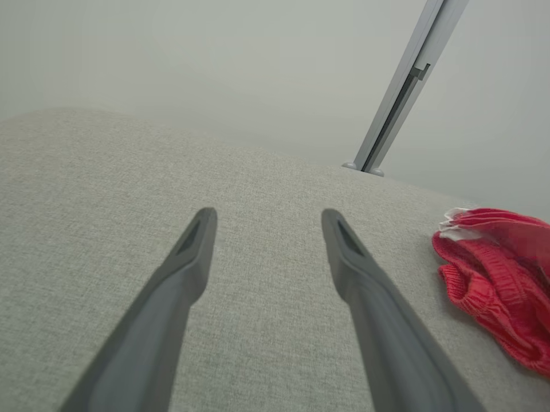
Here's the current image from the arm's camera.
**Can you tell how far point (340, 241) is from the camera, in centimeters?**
The depth is 8.6 centimeters.

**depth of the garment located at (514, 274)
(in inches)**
Depth: 8.4 inches.

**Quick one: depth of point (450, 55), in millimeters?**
Roughly 555 millimeters.

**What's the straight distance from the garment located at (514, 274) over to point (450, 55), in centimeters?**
Roughly 53.3 centimeters.

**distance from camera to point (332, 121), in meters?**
0.656 meters, roughly.

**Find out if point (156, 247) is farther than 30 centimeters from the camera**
No

